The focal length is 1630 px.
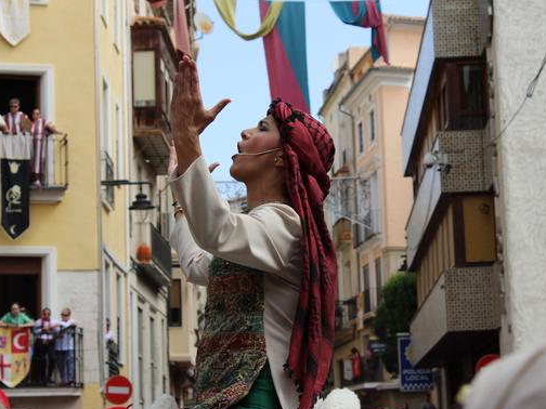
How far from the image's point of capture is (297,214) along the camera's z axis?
16.4 ft

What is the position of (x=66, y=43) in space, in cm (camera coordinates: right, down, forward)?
(-415, -324, 3288)

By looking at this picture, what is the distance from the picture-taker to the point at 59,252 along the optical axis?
32501 millimetres

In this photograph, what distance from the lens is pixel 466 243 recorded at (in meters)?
34.1

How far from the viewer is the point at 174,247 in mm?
5620

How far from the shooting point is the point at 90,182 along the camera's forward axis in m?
33.0

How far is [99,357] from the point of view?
32.2m

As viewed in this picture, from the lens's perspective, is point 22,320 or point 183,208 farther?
point 22,320

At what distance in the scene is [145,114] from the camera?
133 ft

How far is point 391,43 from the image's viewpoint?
76862mm

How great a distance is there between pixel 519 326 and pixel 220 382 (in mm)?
27150

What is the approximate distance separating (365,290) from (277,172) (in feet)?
236

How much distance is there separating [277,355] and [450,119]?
30552 mm

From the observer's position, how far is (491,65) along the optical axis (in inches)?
1326

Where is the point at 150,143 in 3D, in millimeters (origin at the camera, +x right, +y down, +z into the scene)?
(-3082, -1534, 40979)

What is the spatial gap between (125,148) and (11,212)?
740 cm

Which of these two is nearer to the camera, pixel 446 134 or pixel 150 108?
pixel 446 134

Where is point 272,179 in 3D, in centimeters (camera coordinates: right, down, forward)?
(0, -8, 519)

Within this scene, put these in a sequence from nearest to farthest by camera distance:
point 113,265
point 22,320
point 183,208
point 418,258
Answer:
point 183,208 < point 22,320 < point 113,265 < point 418,258

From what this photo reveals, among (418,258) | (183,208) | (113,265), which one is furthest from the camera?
(418,258)

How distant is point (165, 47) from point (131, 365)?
8.44 meters

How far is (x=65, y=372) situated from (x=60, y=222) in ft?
10.2

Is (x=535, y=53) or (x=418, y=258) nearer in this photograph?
(x=535, y=53)
